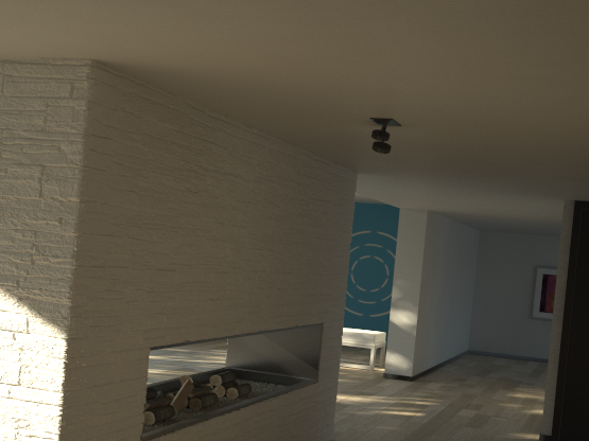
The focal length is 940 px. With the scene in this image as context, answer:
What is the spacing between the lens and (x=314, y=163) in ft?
19.3

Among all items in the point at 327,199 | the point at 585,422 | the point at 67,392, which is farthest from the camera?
the point at 585,422

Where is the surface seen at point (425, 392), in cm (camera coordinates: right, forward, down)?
(137, 982, 181)

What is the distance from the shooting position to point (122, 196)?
11.9ft

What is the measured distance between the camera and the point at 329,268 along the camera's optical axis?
6.37 metres

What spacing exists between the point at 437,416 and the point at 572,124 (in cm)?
495

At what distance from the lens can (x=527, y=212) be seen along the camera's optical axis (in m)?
9.59

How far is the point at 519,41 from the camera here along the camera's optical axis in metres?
2.59

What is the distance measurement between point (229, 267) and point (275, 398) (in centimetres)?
121

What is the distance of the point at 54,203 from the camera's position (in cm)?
336

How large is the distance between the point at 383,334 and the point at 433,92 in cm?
857

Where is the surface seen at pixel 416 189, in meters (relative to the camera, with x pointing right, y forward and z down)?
(1.01, 7.87, -0.26)

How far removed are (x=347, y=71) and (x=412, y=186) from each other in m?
4.47

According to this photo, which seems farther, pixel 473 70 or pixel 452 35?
pixel 473 70

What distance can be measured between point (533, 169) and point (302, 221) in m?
1.39

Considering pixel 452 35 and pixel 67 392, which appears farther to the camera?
pixel 67 392

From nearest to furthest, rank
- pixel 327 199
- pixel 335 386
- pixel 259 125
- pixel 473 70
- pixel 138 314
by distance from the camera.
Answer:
pixel 473 70 → pixel 138 314 → pixel 259 125 → pixel 327 199 → pixel 335 386

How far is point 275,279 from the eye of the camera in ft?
17.6

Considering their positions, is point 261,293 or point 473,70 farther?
point 261,293

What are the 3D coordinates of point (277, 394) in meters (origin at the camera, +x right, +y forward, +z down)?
(-0.10, 5.58, 1.05)

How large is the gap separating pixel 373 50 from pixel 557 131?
1.57 meters

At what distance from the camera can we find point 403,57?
2905 mm

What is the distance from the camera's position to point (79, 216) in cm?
333
